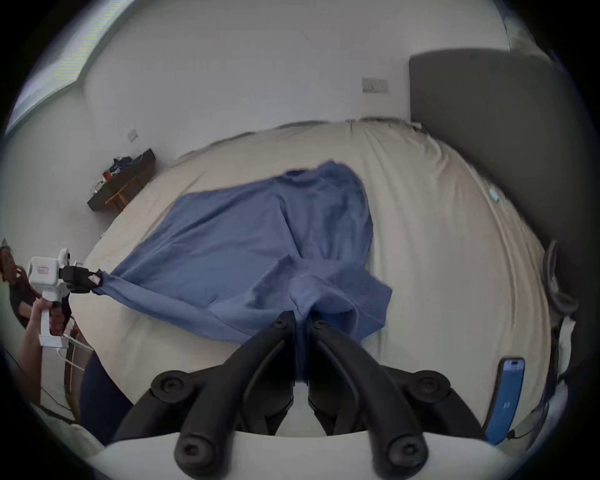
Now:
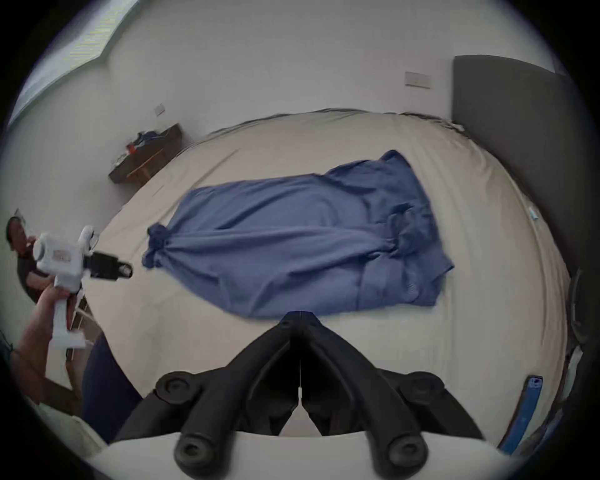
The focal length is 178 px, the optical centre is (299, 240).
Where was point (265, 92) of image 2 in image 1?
[230, 112]
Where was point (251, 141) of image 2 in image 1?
[216, 163]
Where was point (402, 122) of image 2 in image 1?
[358, 128]
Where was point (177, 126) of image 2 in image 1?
[150, 151]
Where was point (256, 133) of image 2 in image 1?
[221, 155]
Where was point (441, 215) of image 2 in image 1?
[380, 213]
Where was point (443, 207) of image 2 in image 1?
[384, 204]
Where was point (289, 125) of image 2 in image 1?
[251, 144]
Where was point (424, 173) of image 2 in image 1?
[370, 175]
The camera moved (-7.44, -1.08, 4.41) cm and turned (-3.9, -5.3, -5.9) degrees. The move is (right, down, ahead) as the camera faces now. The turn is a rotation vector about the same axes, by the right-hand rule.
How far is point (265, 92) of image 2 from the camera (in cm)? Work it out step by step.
Match in image 1: (230, 112)
Lens distortion: too large to triangulate
Depth by eye ≈ 95.0 cm
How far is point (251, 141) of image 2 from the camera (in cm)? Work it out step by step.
Match in image 1: (216, 163)
Lens distortion: too large to triangulate
Depth by eye ≈ 74.9 cm
